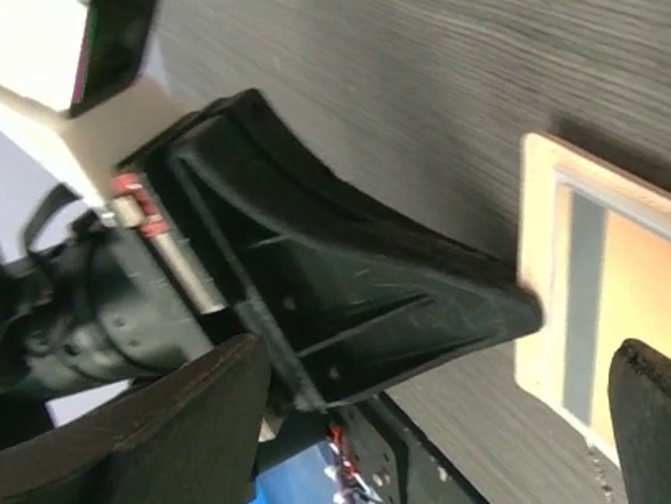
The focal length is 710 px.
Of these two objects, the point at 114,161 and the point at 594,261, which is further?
the point at 114,161

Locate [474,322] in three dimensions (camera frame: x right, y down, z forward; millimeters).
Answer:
(45, 23, 224)

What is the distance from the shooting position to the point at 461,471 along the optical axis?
34.6 cm

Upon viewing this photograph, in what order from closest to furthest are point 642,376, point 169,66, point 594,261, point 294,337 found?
1. point 642,376
2. point 594,261
3. point 294,337
4. point 169,66

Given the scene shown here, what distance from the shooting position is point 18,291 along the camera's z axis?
254 millimetres

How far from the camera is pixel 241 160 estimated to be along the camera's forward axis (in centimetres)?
21.8

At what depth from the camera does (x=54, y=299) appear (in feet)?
0.83

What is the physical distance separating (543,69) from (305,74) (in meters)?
0.16

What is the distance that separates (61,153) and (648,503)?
172 mm

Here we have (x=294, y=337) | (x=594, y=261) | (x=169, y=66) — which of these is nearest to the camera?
(x=594, y=261)

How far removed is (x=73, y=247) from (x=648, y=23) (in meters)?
0.20

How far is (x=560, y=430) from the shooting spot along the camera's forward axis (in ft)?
0.82

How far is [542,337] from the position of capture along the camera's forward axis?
22.3 centimetres

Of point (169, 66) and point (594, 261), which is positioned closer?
point (594, 261)

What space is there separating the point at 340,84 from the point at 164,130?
0.10 meters

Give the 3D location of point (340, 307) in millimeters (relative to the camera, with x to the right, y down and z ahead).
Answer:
(3, 18, 234)

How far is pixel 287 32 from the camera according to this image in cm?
33.3

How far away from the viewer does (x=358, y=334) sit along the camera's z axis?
0.24 m

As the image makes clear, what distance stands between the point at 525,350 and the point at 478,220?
0.159 ft

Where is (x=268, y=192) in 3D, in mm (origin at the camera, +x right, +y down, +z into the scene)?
(-19, -17, 217)

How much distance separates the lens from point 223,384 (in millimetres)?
123

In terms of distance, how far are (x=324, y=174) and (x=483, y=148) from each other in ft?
0.17

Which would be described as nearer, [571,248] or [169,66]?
[571,248]
